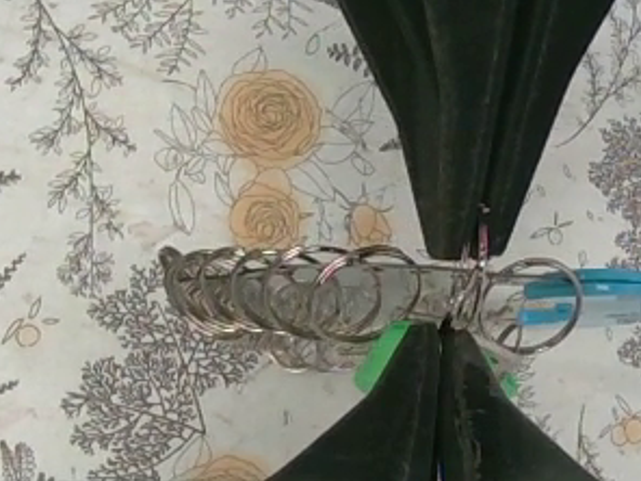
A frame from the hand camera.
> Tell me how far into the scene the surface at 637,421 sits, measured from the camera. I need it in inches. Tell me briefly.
The range from the camera to the surface at 637,421 is 13.0 in.
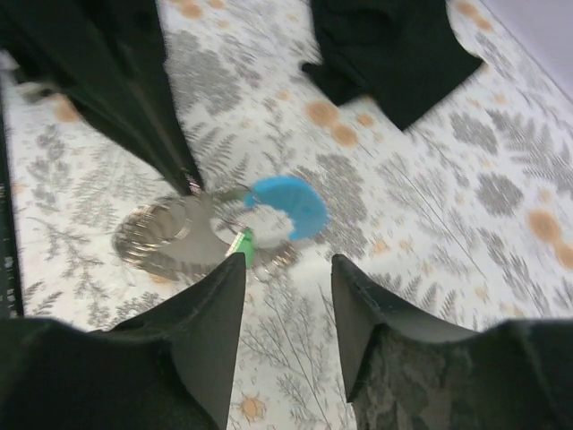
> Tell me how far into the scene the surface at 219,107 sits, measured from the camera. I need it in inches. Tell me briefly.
The range from the camera to the surface at 219,107 is 16.0 in.
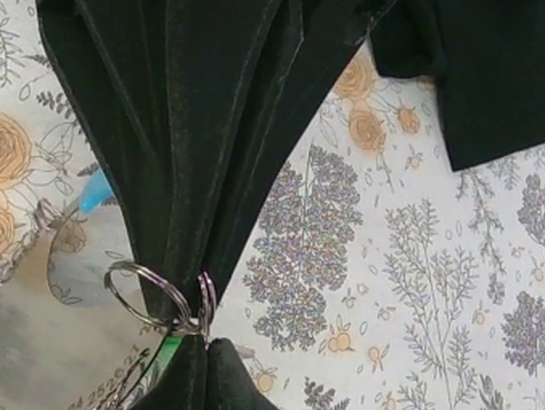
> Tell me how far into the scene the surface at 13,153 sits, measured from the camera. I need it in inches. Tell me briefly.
The range from the camera to the surface at 13,153 is 12.1 in.
